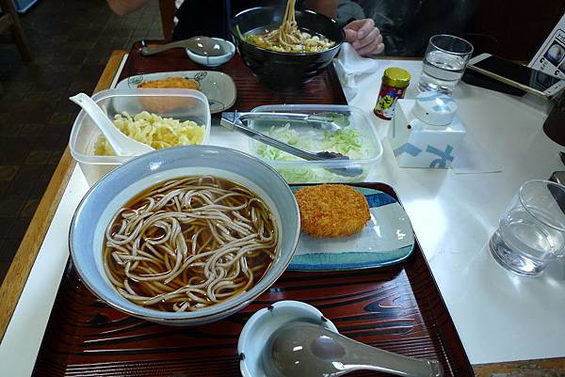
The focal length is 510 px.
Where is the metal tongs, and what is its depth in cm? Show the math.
Location: (287, 148)
Endpoints: (221, 114), (361, 168)
Size in the image = sqrt((361 - 221)**2 + (168 - 114)**2) = 150 px
Real size ~ 16.4 cm
Distance = focal length * real size / size in the image = 510 * 16.4 / 150 = 55.8 cm
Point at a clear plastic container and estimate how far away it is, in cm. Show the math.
Location: (133, 106)
Endpoints: (71, 148), (199, 91)
Size in the image = sqrt((199 - 71)**2 + (148 - 91)**2) = 140 px
Real size ~ 16.0 cm
Distance = focal length * real size / size in the image = 510 * 16.0 / 140 = 58.3 cm
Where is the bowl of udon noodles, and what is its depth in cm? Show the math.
Location: (185, 234)
Endpoints: (71, 255), (298, 215)
Size in the image = sqrt((298 - 71)**2 + (255 - 215)**2) = 230 px
Real size ~ 19.6 cm
Distance = focal length * real size / size in the image = 510 * 19.6 / 230 = 43.5 cm
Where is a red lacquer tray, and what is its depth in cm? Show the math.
Location: (241, 79)
Endpoints: (128, 60), (347, 102)
Size in the image = sqrt((347 - 128)**2 + (102 - 60)**2) = 223 px
Real size ~ 30.4 cm
Distance = focal length * real size / size in the image = 510 * 30.4 / 223 = 69.5 cm
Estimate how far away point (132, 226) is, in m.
0.442
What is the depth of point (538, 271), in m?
0.488
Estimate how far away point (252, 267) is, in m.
0.430
